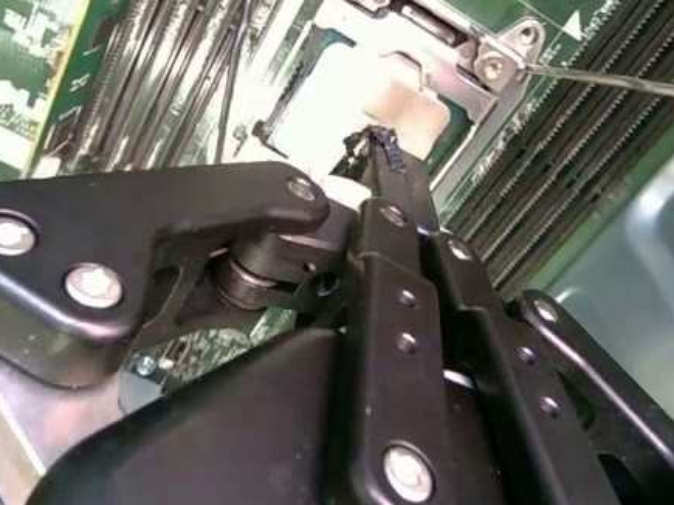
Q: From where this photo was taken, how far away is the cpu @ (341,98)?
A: 0.181 metres
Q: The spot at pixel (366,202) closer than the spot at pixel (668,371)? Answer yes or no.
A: Yes
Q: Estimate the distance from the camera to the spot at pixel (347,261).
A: 0.110 metres
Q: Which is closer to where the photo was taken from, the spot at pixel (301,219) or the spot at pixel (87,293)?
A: The spot at pixel (87,293)
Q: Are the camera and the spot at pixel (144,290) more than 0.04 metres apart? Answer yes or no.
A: Yes
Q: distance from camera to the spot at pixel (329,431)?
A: 0.074 metres
